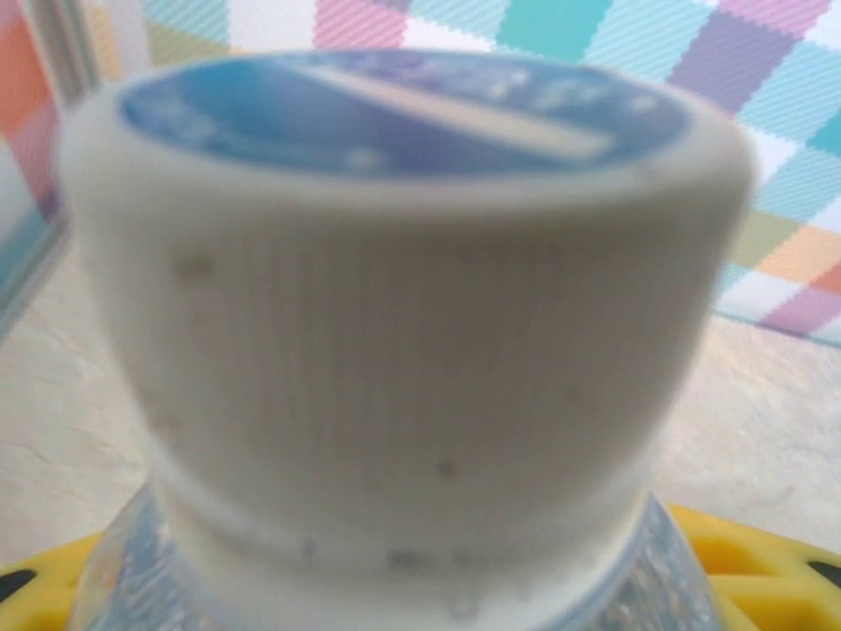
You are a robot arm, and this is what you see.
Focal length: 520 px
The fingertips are 15.4 inches off the table.
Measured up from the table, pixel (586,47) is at 10.8 inches.
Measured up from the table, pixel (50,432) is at 0.0 inches.
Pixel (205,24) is 7.2 inches above the table.
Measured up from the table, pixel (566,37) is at 10.9 inches.
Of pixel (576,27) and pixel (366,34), pixel (366,34) is lower.
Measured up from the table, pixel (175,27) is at 6.7 inches.
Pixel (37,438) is 0.0 inches above the table.
